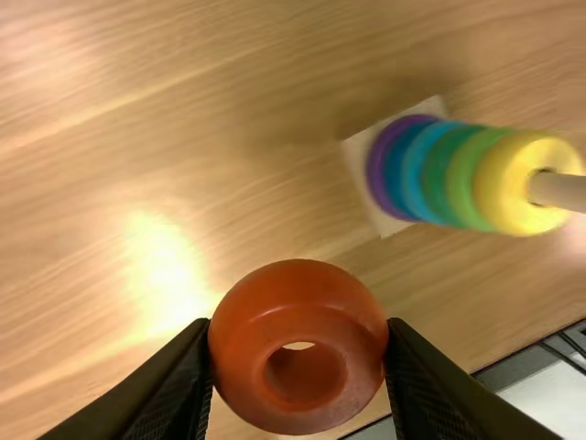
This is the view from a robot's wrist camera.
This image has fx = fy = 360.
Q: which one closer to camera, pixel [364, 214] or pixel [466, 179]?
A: pixel [466, 179]
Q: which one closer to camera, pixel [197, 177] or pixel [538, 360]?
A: pixel [197, 177]
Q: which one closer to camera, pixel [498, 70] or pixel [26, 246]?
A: pixel [26, 246]
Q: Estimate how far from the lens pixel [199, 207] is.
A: 0.270 meters
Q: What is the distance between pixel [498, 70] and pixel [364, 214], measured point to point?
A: 0.162 meters
